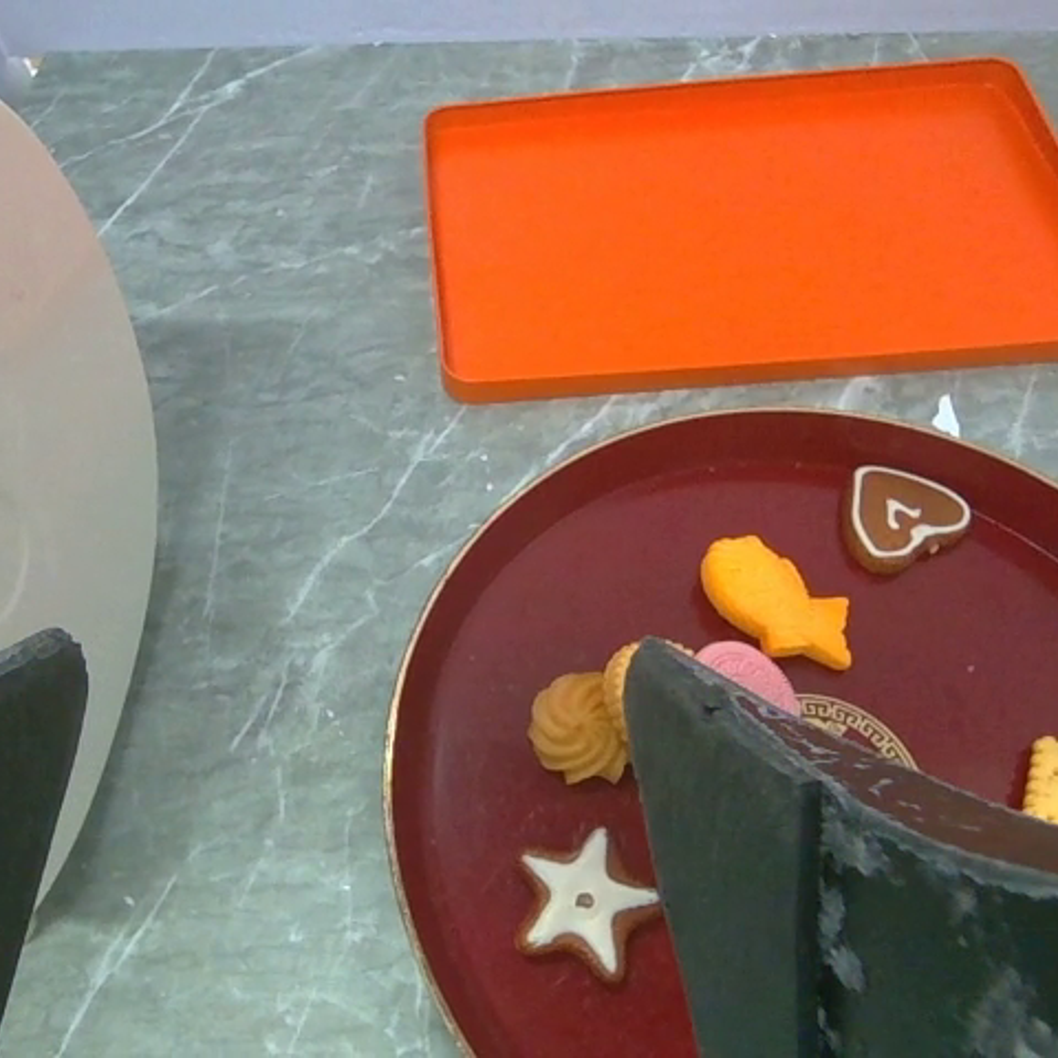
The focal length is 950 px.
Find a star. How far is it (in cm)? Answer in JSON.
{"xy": [589, 913], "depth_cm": 30.6}
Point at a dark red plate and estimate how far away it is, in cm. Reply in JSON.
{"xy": [1043, 633], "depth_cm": 35.3}
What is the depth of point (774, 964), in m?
0.091
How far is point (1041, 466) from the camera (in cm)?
39.4
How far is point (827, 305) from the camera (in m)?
0.447
